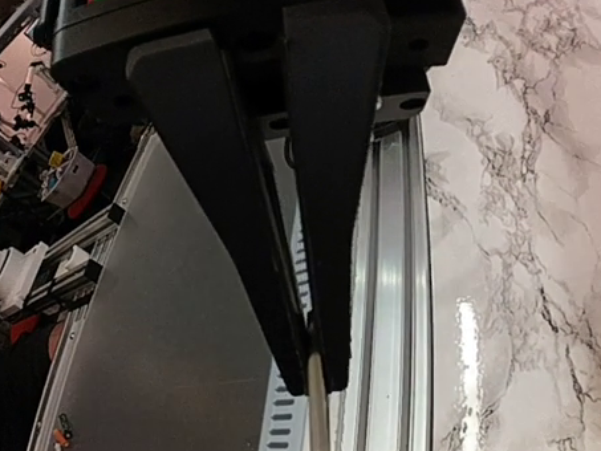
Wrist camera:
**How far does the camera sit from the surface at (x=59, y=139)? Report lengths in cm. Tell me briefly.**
Seen from the camera, the surface at (x=59, y=139) lies at a depth of 307.4 cm.

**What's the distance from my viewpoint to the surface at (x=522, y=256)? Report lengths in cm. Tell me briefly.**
The range from the camera to the surface at (x=522, y=256) is 25.8 cm.

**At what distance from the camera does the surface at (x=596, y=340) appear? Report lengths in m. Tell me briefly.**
From the lens, the surface at (x=596, y=340) is about 0.202 m away.

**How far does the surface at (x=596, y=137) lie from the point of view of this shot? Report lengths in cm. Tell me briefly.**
The surface at (x=596, y=137) sits 26.7 cm from the camera.

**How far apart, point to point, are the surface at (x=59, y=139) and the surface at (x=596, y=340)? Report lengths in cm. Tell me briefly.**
Between the surface at (x=59, y=139) and the surface at (x=596, y=340), the distance is 355.4 cm.

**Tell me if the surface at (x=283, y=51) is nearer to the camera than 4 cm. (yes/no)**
no

